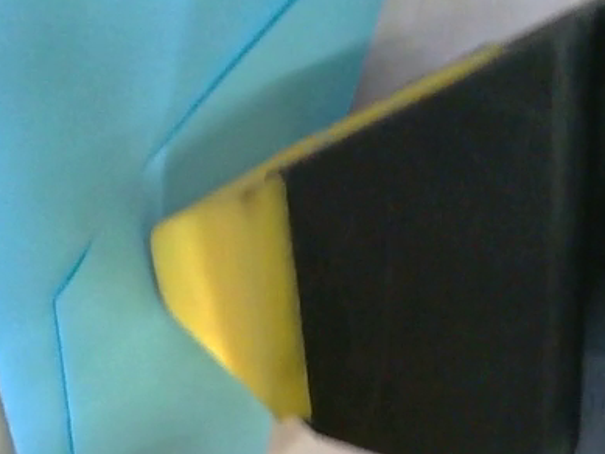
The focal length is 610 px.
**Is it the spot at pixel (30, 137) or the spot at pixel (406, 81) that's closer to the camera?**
the spot at pixel (30, 137)

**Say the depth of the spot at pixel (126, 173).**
103 millimeters

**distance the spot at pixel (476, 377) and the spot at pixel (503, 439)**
9 millimeters

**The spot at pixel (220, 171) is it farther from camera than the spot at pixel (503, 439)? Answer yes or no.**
yes

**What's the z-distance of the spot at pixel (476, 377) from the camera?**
73 millimeters

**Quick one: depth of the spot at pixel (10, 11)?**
92 millimeters

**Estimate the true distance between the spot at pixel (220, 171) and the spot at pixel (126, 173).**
18 millimeters

